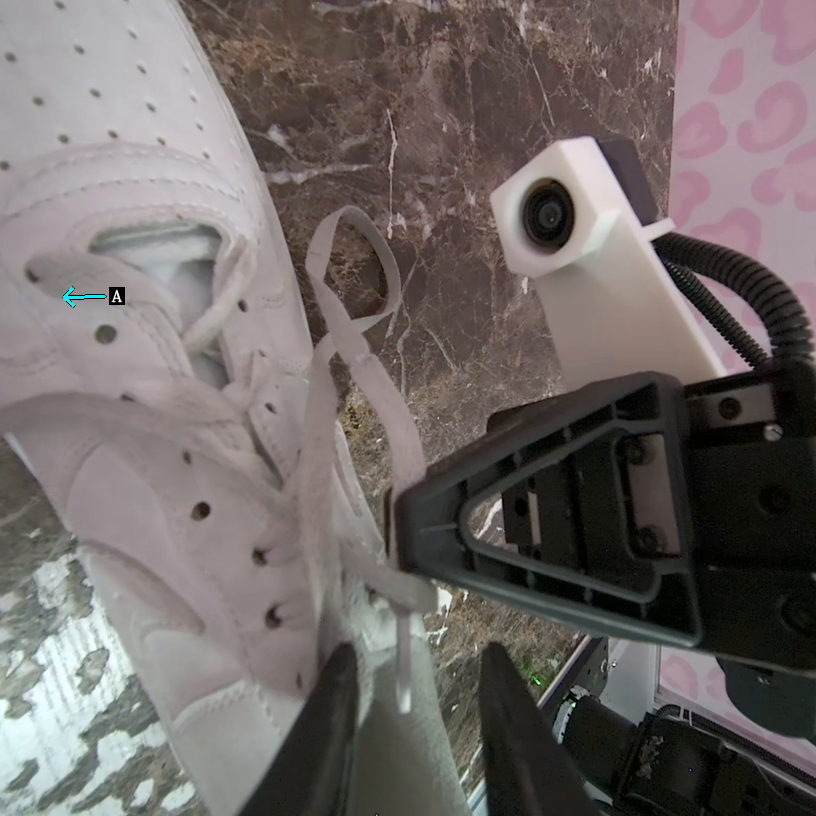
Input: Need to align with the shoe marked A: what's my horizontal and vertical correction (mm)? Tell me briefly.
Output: 68 mm to the left and 65 mm up should do it.
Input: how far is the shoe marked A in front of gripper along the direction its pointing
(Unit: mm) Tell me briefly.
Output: 29 mm ahead.
